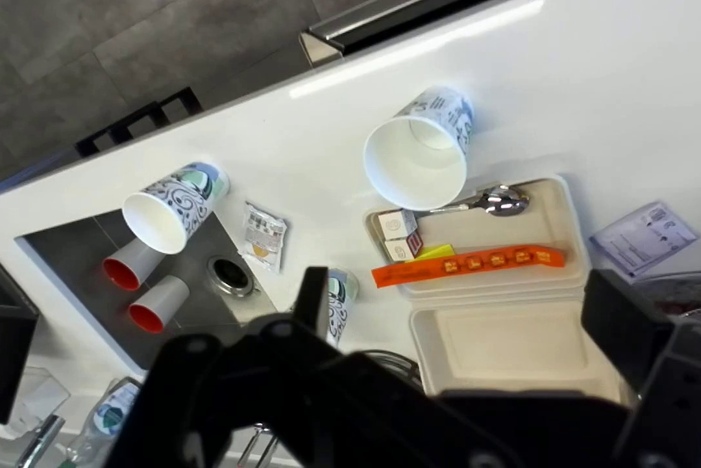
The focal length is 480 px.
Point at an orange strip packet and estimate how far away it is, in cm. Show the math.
Location: (478, 263)
Edges: (372, 275), (566, 253)
Size in pixels = sqrt((566 - 372)^2 + (275 - 253)^2) = 195 px
True size: about 22.4 cm
Distance = focal length * true size / size in pixels = 480 * 22.4 / 195 = 55.1 cm
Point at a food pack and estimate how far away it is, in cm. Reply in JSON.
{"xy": [510, 342], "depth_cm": 60.2}
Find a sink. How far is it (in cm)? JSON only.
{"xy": [76, 240], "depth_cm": 100.9}
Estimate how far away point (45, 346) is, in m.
1.223
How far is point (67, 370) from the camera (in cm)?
126.1
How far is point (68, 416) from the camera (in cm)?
133.9
